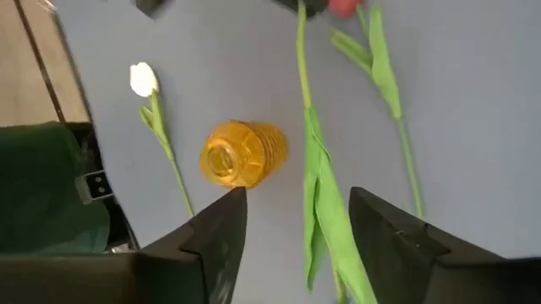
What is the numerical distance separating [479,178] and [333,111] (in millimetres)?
153

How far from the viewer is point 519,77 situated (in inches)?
9.09

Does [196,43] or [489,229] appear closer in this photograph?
[489,229]

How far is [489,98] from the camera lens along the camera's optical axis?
242 millimetres

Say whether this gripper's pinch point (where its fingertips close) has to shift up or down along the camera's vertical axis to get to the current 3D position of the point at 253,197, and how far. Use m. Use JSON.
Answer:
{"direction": "down", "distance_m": 0.039}

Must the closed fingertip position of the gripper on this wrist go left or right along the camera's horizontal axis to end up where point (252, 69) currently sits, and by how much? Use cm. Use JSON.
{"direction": "left", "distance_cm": 3.7}

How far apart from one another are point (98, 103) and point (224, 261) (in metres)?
0.487

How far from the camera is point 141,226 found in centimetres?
46.1

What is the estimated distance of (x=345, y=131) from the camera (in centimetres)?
29.8

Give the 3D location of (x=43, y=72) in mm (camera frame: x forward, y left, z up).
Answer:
(1886, 1612, 567)

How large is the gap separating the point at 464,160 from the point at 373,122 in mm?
91

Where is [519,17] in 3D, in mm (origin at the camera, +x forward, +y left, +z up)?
(225, -203, 113)

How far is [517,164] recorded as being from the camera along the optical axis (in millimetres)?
241

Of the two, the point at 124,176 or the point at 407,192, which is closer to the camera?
the point at 407,192

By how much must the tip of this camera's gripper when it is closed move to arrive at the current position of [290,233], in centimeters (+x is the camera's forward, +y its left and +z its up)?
(23.7, -1.0, -8.3)

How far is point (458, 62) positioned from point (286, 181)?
21.4 centimetres

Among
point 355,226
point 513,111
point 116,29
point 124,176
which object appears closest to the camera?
point 355,226

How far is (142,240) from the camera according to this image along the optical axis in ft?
1.528

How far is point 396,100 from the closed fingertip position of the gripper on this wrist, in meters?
0.208

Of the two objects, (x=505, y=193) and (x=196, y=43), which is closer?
(x=505, y=193)

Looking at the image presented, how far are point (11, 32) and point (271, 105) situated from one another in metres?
2.643

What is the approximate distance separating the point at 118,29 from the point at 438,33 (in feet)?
1.396

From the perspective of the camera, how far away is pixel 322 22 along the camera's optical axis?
0.948 ft

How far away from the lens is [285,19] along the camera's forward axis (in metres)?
0.304

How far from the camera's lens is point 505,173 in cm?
24.6

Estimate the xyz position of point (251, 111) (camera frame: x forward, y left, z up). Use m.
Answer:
(0.340, 0.028, 0.052)

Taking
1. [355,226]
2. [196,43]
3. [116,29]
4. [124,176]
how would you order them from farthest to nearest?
[124,176], [116,29], [196,43], [355,226]
